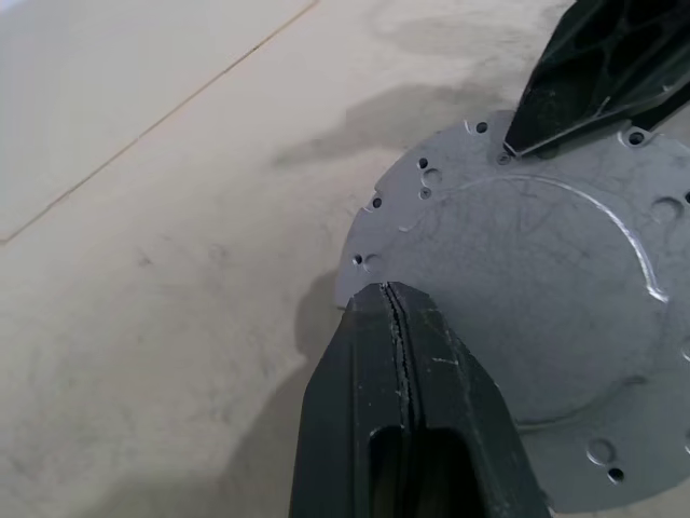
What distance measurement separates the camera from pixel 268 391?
0.139 meters

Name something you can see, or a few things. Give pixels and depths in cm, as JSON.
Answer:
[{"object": "housing", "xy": [518, 323], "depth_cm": 9.4}]

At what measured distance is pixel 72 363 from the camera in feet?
0.532

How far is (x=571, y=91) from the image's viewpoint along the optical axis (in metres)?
0.096

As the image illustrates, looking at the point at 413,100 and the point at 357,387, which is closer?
the point at 357,387

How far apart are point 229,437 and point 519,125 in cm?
12.1

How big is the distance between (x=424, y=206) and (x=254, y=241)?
0.088 metres

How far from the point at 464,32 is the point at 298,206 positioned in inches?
5.47

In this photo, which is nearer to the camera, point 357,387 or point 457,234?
point 357,387

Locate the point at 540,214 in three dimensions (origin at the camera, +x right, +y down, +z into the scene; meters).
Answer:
(0.044, -0.011, 0.097)

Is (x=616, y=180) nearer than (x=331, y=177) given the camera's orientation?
Yes

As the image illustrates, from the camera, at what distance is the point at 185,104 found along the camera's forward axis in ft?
0.816

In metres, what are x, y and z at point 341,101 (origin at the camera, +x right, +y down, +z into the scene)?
(-0.004, -0.081, 0.218)

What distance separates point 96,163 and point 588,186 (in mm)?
246

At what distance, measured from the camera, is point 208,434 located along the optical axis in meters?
0.135

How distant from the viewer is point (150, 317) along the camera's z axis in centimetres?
16.6

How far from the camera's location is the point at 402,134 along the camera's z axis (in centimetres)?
19.6

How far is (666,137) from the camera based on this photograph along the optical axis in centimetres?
9.0
